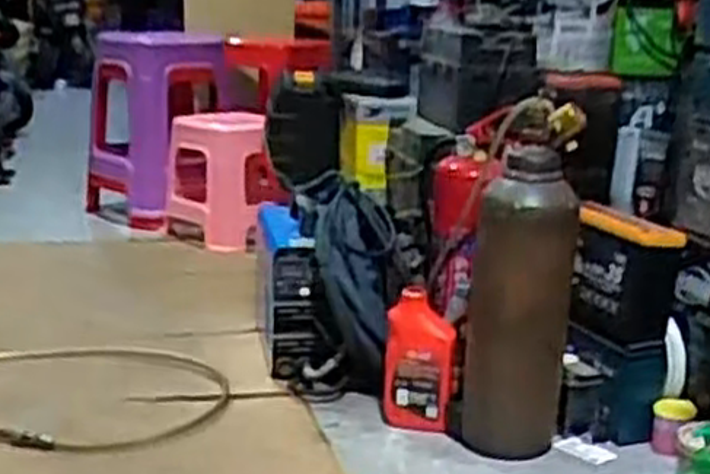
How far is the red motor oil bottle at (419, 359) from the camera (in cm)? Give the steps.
Endpoints: (423, 286), (413, 431)
True span ≈ 23.3 cm
Span in pixels = sqrt((423 - 413)^2 + (431 - 286)^2) = 145 px
Focal length ≈ 1060 px
Depth = focal length * true span / span in pixels = 1060 * 23.3 / 145 = 170.3 cm
